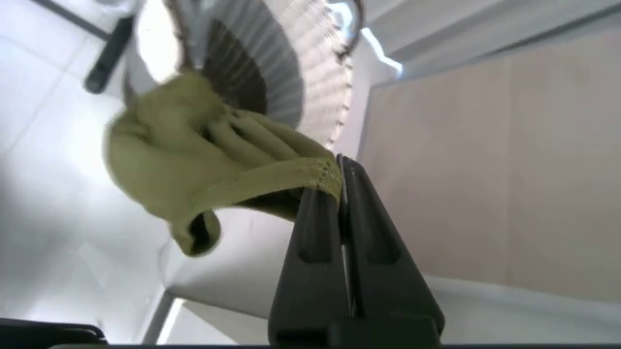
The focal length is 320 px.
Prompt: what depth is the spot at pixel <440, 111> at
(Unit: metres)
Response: 1.127 m.

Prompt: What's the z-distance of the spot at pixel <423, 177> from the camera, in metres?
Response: 1.069 m.

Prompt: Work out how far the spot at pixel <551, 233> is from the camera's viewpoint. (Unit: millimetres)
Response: 779 mm.

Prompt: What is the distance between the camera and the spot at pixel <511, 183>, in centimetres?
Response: 88.0 cm.

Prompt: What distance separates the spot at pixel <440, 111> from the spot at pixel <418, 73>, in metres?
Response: 0.242 m.

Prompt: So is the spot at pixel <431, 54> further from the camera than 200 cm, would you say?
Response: No.

